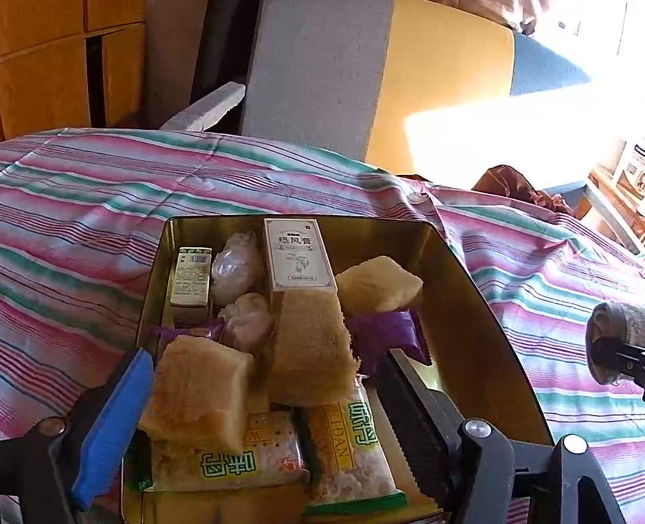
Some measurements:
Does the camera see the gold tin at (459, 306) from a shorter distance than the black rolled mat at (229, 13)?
Yes
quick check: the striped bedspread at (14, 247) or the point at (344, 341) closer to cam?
The point at (344, 341)
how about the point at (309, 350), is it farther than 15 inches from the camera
No
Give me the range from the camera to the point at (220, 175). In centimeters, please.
48.5 centimeters
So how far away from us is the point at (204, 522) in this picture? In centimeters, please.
17.5 centimeters
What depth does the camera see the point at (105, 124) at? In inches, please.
38.7 inches
